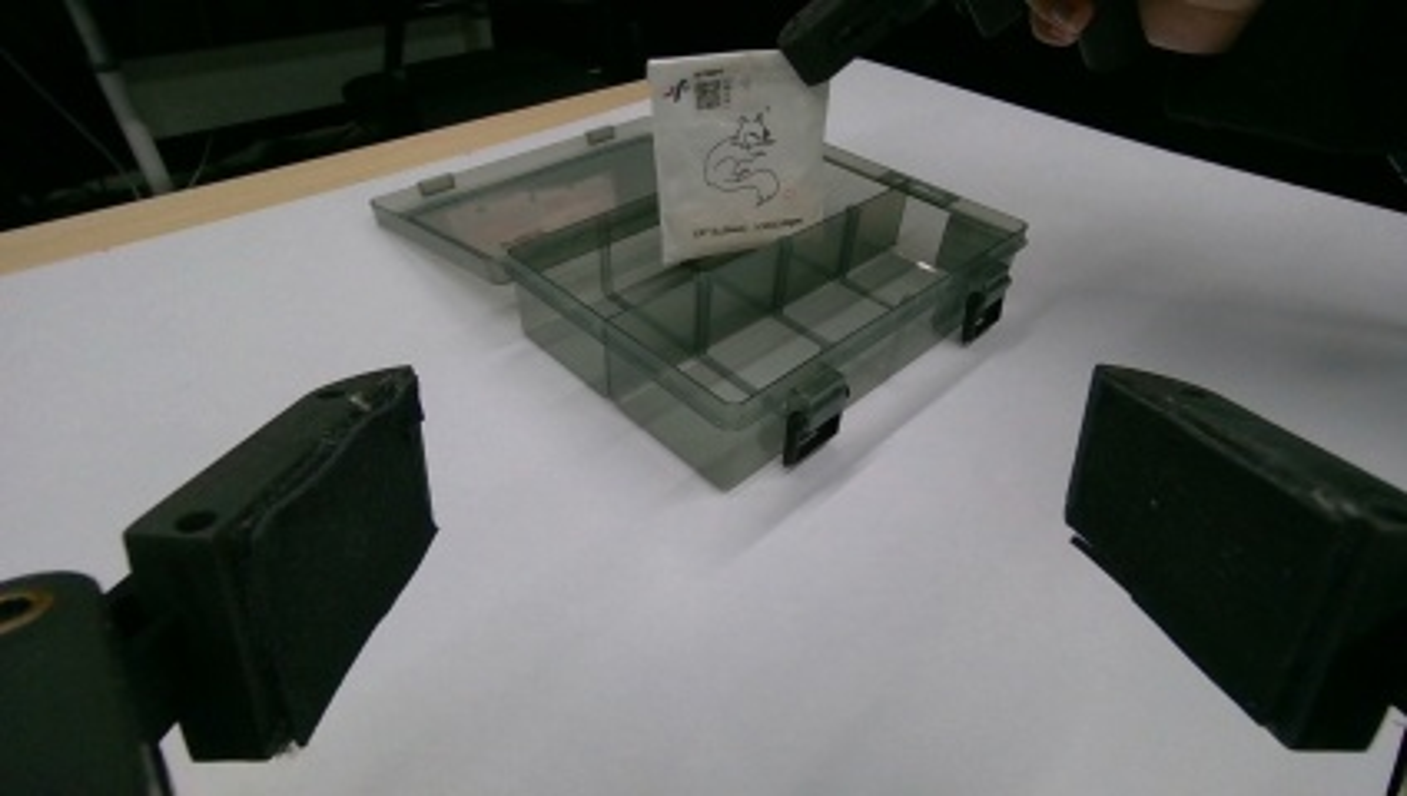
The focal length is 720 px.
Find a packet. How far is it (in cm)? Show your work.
Pixel: (741, 150)
Opposite edges: (654, 161), (823, 148)
Size in pixels = sqrt((823 - 654)^2 + (161 - 148)^2) = 169 px
True size: about 7.5 cm
Depth = focal length * true size / size in pixels = 720 * 7.5 / 169 = 32.0 cm
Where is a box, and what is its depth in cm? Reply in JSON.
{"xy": [748, 313], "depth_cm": 31.8}
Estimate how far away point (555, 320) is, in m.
0.28
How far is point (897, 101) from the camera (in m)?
0.59
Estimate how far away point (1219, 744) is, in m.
0.19
